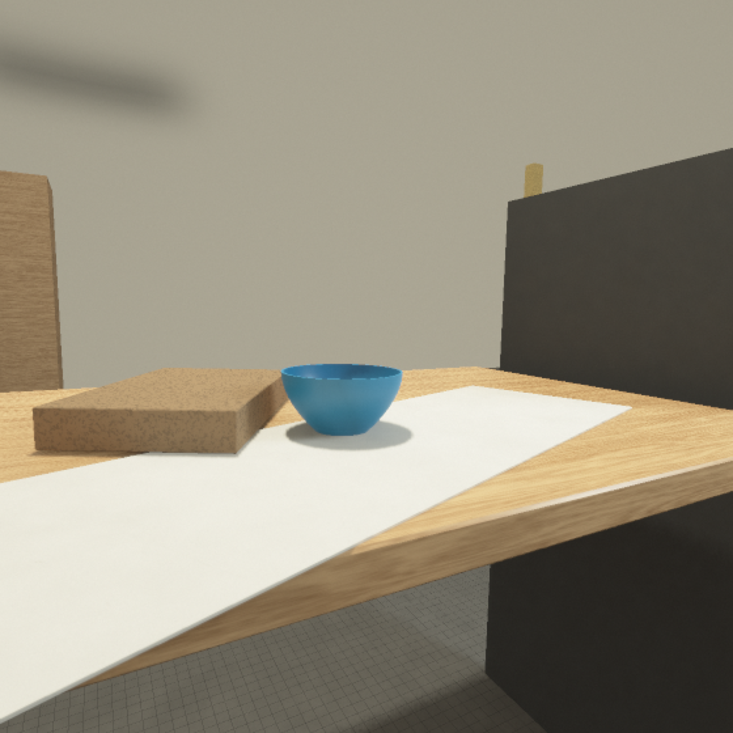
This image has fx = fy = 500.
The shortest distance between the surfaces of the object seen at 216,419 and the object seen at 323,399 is 2 cm.
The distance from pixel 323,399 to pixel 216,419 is 8 cm.
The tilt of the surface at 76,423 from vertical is 0 deg.
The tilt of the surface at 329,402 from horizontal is 66 deg.
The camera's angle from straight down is 83 deg.
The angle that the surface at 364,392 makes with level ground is 76 deg.
